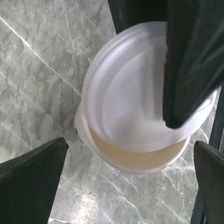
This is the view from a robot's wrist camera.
**Where along the depth axis is the lid @ 127,98, counting from the camera?**
5.2 in

